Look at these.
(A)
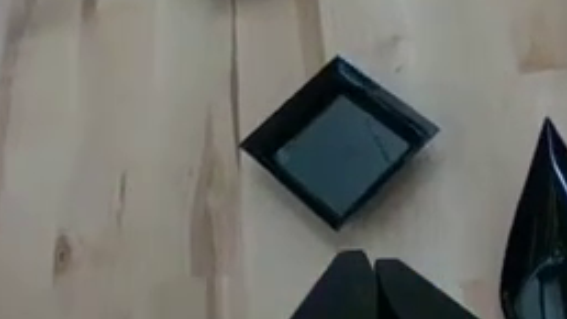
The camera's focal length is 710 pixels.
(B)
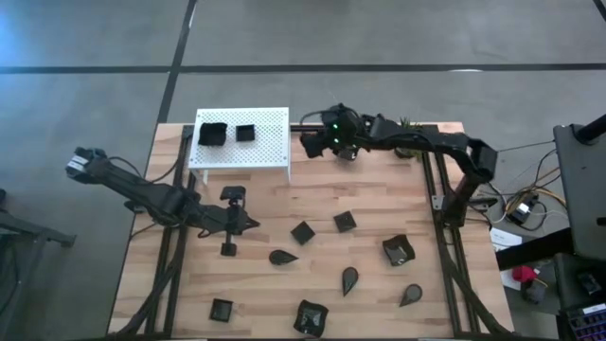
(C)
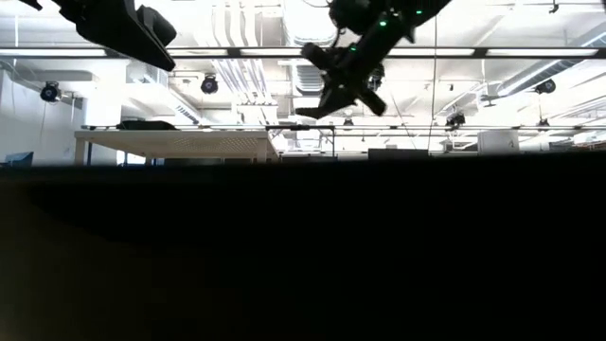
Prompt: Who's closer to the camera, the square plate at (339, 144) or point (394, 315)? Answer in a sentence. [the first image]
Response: Point (394, 315) sits closer.

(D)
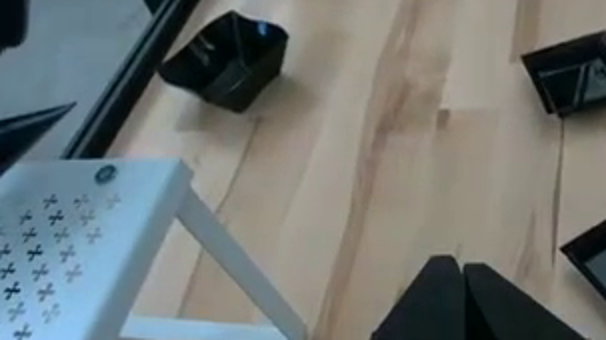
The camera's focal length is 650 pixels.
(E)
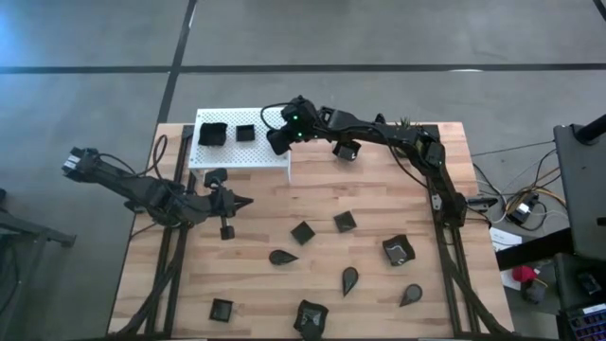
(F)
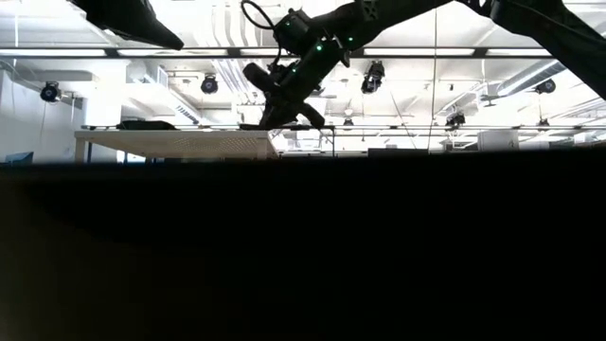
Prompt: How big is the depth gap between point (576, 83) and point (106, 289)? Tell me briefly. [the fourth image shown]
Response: 167 mm, approximately.

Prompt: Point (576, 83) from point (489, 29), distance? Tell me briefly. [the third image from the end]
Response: Estimated: 103 mm.

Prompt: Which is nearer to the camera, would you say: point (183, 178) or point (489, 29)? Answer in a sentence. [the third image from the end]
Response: It's point (183, 178).

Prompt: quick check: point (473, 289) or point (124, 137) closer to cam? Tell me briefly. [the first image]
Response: point (473, 289)

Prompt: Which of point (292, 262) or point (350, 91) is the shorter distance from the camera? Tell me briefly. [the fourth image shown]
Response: Looks like point (292, 262).

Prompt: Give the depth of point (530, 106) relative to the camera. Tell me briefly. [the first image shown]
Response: Depth: 309 mm.

